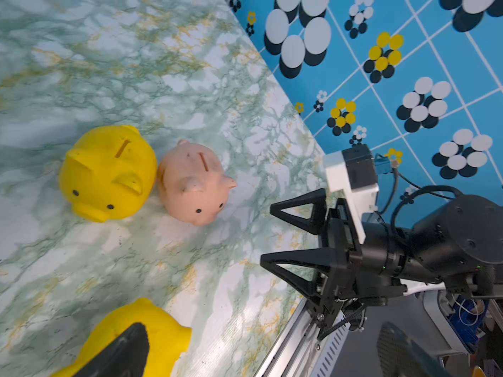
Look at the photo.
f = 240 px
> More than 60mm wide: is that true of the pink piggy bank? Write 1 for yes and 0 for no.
1
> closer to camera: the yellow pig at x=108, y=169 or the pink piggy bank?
the yellow pig
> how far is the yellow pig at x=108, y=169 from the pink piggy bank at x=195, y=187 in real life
approximately 99mm
